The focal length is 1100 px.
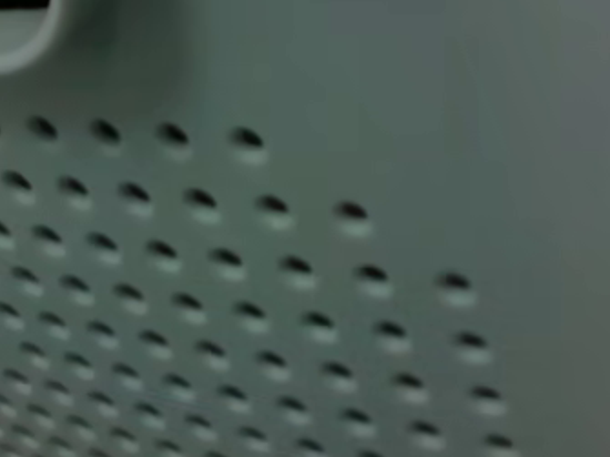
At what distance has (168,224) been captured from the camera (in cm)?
15.0

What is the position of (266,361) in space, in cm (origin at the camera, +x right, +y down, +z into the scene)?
(-0.6, 2.0, 16.6)

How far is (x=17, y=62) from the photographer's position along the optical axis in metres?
0.127

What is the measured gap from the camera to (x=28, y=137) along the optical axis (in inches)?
5.88

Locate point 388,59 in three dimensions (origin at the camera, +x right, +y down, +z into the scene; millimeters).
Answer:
(8, -17, 112)

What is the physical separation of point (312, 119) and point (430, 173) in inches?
0.56

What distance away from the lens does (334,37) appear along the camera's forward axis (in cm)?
11.3

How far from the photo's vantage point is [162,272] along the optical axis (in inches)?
6.29

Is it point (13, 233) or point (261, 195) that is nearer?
point (261, 195)

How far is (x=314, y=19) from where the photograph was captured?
0.112 m

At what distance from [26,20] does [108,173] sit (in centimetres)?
2.6

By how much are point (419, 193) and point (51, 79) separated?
0.158 feet

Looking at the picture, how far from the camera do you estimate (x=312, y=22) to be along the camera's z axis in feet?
0.368

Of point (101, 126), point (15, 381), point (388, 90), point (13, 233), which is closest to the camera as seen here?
point (388, 90)

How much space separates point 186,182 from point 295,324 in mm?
28

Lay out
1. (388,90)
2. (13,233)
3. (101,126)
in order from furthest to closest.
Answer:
(13,233) > (101,126) > (388,90)

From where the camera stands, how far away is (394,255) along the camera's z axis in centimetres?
13.4

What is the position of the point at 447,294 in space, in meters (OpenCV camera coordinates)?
(0.017, 0.008, 0.135)

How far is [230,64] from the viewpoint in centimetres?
12.2

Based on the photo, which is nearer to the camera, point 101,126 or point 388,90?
point 388,90

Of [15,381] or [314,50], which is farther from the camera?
[15,381]
